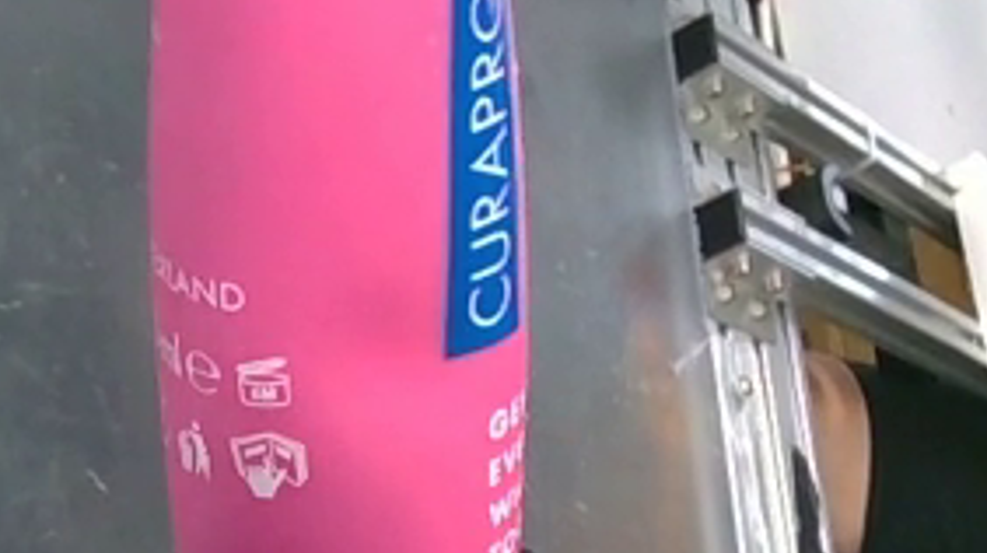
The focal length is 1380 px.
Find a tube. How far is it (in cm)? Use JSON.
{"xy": [327, 75], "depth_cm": 8.5}
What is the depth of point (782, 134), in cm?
78.2
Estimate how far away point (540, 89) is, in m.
0.645
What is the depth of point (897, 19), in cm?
235.1
